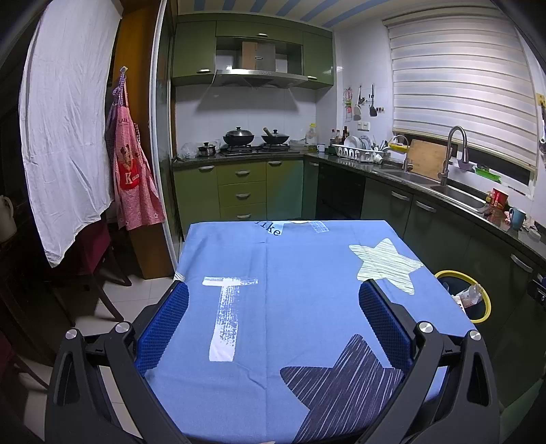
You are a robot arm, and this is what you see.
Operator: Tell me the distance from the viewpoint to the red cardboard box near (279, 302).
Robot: Not in view
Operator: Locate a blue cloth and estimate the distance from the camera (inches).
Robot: (293, 273), 18.1 inches
